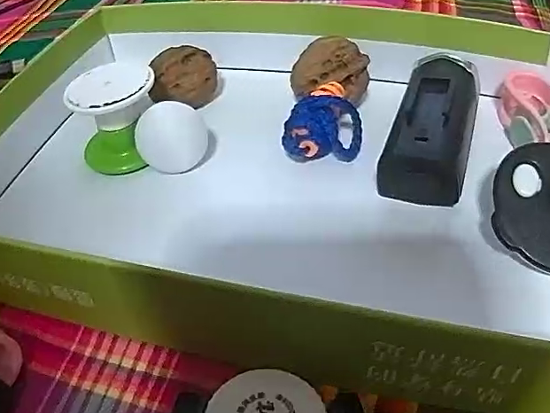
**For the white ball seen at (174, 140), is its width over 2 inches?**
no

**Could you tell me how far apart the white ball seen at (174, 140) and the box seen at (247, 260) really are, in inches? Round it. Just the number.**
2

